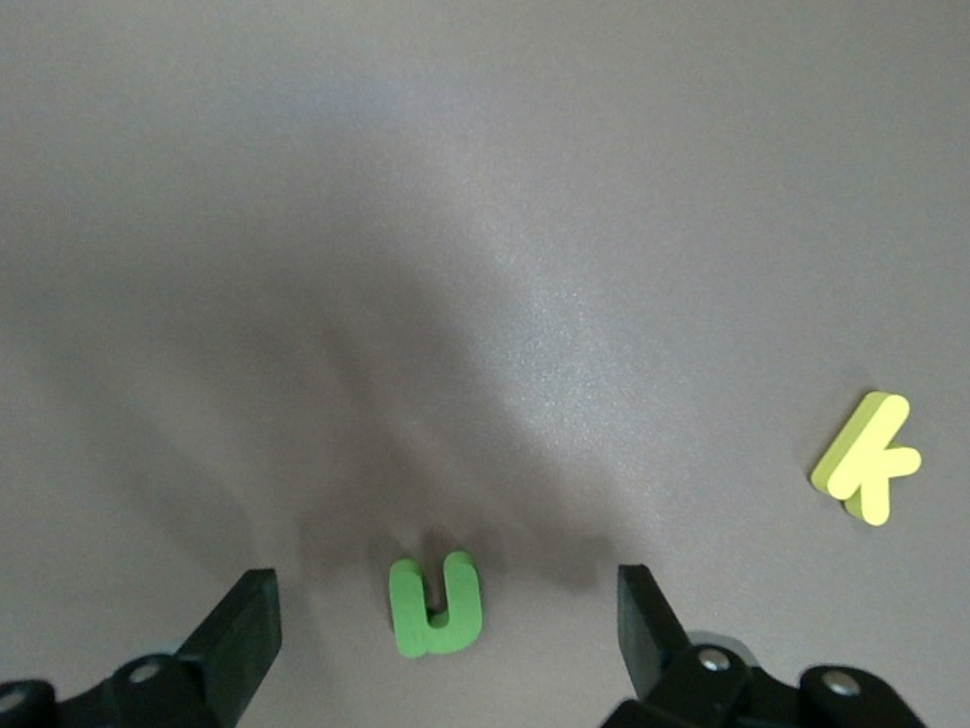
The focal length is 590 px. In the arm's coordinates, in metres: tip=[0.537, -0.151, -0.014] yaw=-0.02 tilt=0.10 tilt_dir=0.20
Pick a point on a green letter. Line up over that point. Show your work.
Green letter: pixel (463, 608)
Going straight down, the gripper lands at: (449, 580)
Offset right in the picture: about 0.003 m
Offset up in the picture: about -0.002 m
Picture right, in the arm's axes = (cos(yaw), sin(yaw)) = (cos(-0.02), sin(-0.02)) = (1.000, -0.020)
Picture up, in the arm's axes = (-sin(yaw), cos(yaw)) = (0.020, 1.000)
Move = offset right * picture right + offset up * picture up = 0.003 * (1.000, -0.020) + (-0.002) * (0.020, 1.000) = (0.003, -0.002) m
Goal = tip + move = (0.537, -0.151) + (0.003, -0.002) = (0.540, -0.153) m
Distance to move = sqrt(0.003^2 + (-0.002)^2) = 0.004 m
Lined up before moving (within 0.02 m)? 0.004 < 0.02, so yes
